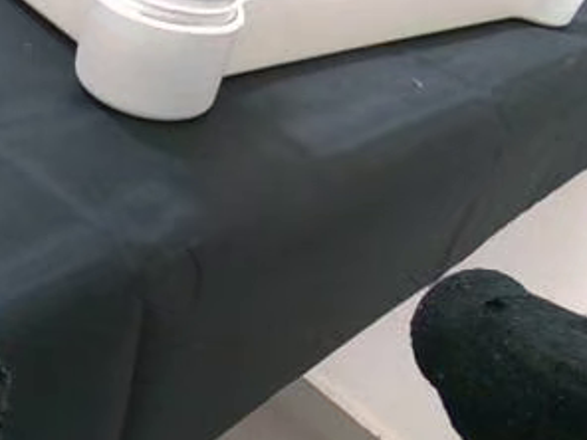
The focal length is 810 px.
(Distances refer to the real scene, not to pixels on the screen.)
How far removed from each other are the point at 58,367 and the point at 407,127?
7.97 inches

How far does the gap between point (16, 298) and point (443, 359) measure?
0.402 ft

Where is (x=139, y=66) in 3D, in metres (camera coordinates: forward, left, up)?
(0.262, 0.050, 0.050)

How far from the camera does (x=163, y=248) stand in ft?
0.75

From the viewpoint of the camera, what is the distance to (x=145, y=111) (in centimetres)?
27.0

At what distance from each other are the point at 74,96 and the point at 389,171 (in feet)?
0.45

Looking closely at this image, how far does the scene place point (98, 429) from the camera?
233 millimetres

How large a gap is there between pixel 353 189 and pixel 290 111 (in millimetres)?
38

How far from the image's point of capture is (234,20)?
0.28 metres

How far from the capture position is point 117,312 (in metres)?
0.22

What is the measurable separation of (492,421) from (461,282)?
19mm

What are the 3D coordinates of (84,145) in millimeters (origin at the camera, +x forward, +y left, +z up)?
(245, 64, 23)

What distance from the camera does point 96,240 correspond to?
0.709 feet

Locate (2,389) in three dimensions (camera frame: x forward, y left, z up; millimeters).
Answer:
(99, 37, -22)

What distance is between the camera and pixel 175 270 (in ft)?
0.77

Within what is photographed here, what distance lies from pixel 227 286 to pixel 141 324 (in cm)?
3.9

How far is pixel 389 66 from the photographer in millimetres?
398

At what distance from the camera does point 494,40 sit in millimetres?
495
